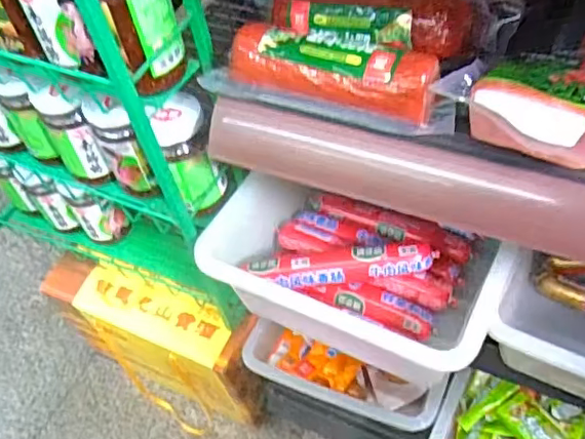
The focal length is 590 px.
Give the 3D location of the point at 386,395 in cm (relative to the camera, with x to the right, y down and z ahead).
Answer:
(11.8, 22.0, 74.5)

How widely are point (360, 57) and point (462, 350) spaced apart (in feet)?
0.75

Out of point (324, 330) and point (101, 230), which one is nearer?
point (324, 330)

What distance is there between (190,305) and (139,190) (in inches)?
8.09

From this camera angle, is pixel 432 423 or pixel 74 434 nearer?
pixel 432 423

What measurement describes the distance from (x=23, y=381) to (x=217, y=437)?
0.35 metres

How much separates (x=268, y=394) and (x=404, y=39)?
541mm

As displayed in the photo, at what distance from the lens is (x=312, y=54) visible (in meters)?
0.40

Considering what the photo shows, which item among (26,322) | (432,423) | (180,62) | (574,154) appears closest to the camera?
(574,154)

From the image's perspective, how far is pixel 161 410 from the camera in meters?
0.91

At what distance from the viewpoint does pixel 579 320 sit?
21.24 inches

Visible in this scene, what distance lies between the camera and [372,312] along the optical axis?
1.790 ft

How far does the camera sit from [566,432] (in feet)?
1.98

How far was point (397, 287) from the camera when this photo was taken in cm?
54.8

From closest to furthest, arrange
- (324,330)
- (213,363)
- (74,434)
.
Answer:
(324,330), (213,363), (74,434)

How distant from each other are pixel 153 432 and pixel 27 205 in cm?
38.2

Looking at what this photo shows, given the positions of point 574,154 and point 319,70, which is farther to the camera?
point 319,70

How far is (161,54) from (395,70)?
0.570 ft

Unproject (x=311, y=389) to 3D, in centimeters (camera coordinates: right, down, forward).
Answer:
(2.3, 20.4, 71.2)

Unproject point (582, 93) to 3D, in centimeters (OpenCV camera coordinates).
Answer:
(16.3, -7.1, 33.4)

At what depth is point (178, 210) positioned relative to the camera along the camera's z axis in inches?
20.67

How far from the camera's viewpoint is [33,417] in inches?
36.54

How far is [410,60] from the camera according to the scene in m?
0.38
